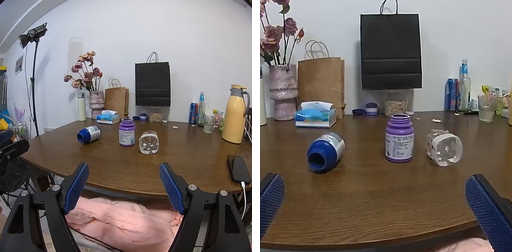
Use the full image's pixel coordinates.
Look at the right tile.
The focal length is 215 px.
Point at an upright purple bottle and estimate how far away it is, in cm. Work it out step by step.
Location: (399, 139)
Edge pixels: (399, 113), (399, 162)
Apparent size = 162 - 113 = 49 px
Actual size ≈ 10.8 cm
Depth = focal length × actual size / apparent size = 215 × 10.8 / 49 = 47.4 cm
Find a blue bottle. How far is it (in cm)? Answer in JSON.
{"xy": [325, 152], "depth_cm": 40.1}
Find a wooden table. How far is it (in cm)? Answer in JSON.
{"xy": [376, 204], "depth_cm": 30.9}
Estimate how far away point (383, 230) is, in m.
0.25
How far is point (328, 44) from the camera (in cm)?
92.6
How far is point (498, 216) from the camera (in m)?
0.07
